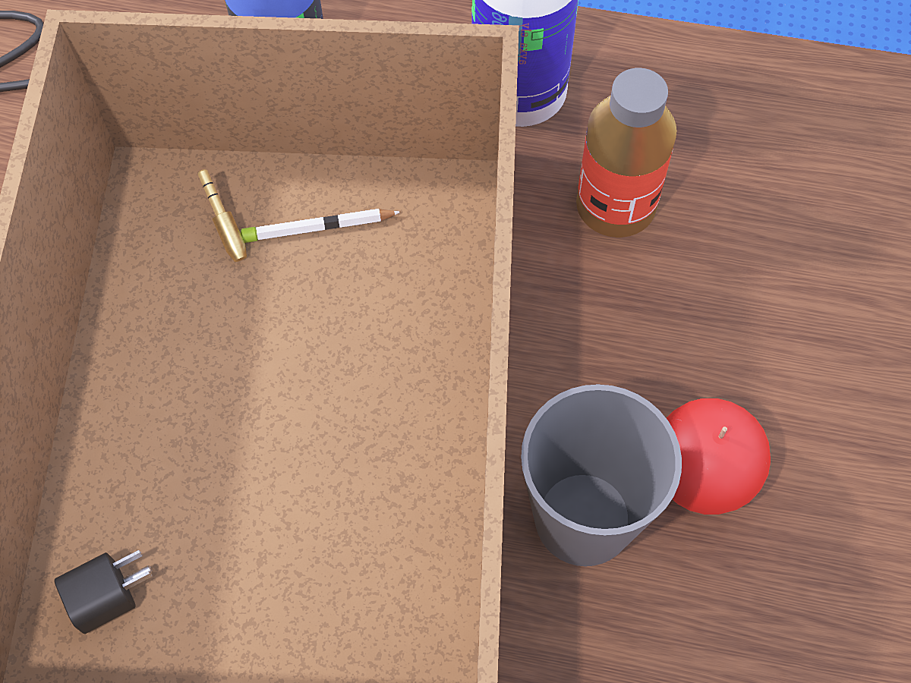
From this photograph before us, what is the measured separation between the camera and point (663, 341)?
70.5 cm

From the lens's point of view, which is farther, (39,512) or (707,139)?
(707,139)

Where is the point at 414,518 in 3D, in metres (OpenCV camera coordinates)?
(-0.023, 0.097, 0.656)

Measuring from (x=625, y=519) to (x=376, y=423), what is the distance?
14.9 centimetres

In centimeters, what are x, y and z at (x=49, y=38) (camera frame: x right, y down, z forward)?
(-22.1, -16.5, 65.5)

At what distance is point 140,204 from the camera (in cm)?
74.6

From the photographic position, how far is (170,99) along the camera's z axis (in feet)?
2.356

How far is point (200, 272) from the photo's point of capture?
724mm

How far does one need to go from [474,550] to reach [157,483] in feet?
0.587

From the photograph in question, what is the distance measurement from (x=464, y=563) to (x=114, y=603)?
0.182 meters

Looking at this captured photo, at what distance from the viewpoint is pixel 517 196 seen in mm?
750

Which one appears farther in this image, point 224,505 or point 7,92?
point 7,92

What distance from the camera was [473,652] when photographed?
624 mm

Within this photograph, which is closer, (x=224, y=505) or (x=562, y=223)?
(x=224, y=505)

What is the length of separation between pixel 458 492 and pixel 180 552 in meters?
0.153

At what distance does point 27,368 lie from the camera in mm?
635

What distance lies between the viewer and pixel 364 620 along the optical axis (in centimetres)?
63.1
